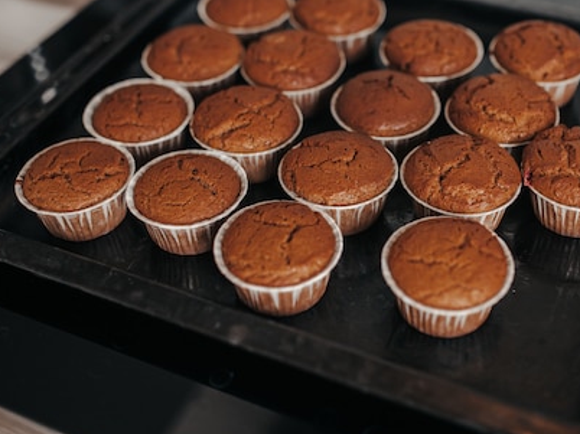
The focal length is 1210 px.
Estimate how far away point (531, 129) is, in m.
0.77
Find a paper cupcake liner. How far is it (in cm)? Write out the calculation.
Pixel: (443, 316)
Opposite edges: (390, 289), (492, 309)
Size in pixels = √((492 − 390)² + (309 − 289)²) = 104 px
Actual size ≈ 5.7 cm
Distance from the camera = focal length × actual size ÷ size in pixels = 1210 × 5.7 ÷ 104 = 66.3 cm
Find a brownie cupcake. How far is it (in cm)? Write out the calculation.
Pixel: (446, 274)
Opposite edges: (381, 260), (510, 287)
Size in pixels = √((510 − 381)² + (287 − 260)²) = 132 px
Actual size ≈ 7.2 cm
Distance from the camera = focal length × actual size ÷ size in pixels = 1210 × 7.2 ÷ 132 = 66.0 cm
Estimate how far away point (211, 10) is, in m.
0.88
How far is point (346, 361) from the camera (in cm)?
60.7
